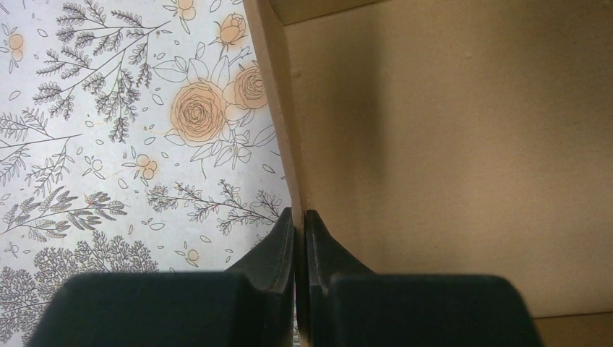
**What is the true 3D distance from the surface at (352, 30) to the surface at (456, 105)?
a. 1.8 inches b. 2.7 inches**
b. 2.7 inches

**Estimate the camera's range to the surface at (544, 309).
a. 6.3 inches b. 9.5 inches**
a. 6.3 inches

**the depth at the surface at (2, 155)?
a. 9.1 inches b. 4.5 inches**
a. 9.1 inches

**Depth reading at the surface at (456, 105)?
a. 6.4 inches b. 10.3 inches**
a. 6.4 inches

